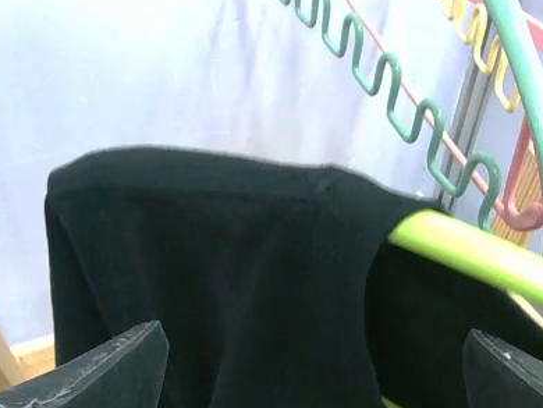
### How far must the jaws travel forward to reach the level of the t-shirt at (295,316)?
1.5 cm more.

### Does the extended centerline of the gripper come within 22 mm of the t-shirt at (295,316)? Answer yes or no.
Yes

